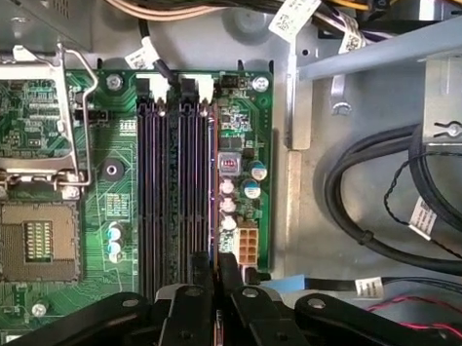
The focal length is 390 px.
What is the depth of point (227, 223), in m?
0.186
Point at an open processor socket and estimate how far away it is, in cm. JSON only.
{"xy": [34, 244], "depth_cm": 19.5}
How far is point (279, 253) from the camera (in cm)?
21.2
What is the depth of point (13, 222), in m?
0.192
